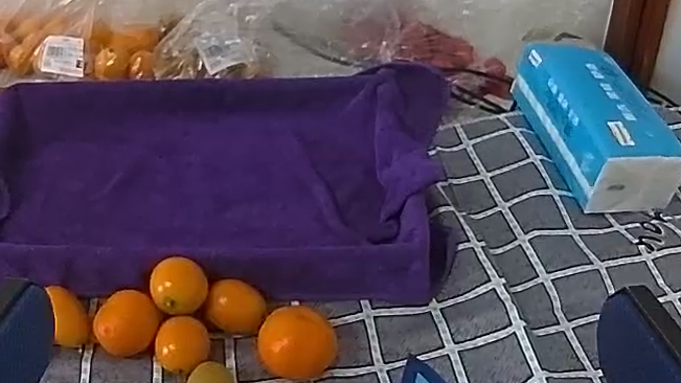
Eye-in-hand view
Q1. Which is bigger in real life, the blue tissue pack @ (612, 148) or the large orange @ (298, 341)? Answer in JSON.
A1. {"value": "blue tissue pack"}

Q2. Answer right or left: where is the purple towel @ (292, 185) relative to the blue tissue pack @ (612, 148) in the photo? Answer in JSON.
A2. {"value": "left"}

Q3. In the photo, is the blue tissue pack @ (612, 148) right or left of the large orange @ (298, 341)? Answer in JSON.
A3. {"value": "right"}

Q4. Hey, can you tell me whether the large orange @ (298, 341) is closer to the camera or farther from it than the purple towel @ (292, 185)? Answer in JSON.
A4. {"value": "closer"}

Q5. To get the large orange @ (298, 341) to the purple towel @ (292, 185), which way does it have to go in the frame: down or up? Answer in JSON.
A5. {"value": "up"}

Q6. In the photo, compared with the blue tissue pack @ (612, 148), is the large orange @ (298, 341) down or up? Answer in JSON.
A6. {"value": "down"}

